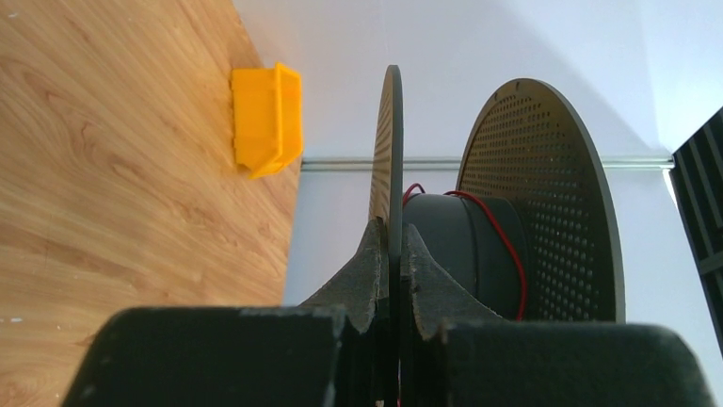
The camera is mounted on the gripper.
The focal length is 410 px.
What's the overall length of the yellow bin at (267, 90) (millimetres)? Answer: 178
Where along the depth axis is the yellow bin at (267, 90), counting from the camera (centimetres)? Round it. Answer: 62
